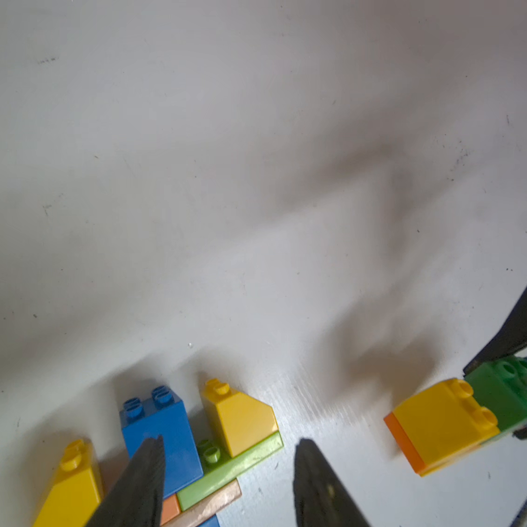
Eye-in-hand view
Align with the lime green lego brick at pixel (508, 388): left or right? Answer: right
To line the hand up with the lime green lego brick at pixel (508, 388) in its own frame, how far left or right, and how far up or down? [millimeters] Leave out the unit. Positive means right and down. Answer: (171, 55)
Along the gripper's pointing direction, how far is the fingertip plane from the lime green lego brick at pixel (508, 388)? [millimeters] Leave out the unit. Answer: 79
